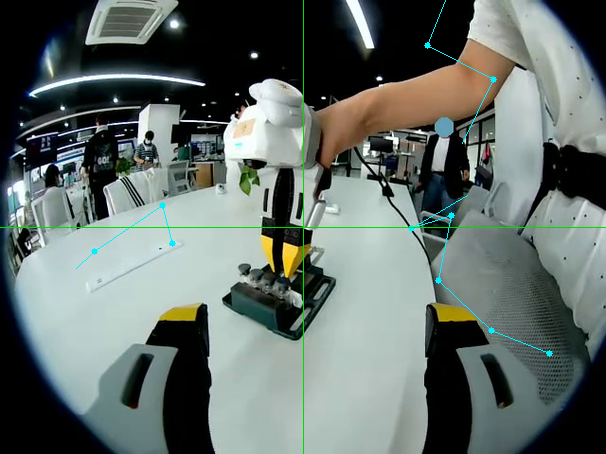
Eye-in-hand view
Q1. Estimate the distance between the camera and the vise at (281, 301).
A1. 22.2 centimetres.

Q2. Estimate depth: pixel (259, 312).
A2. 21.9 centimetres.

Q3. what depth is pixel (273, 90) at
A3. 12.2 centimetres.

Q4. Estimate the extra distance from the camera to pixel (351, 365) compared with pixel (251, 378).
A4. 2.5 centimetres.

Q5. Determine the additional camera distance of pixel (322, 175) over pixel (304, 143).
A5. 3.2 centimetres.

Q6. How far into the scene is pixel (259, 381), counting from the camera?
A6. 16.3 centimetres.

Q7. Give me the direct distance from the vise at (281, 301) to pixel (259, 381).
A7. 10.8 centimetres.

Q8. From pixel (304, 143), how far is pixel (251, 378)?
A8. 25.8 centimetres.

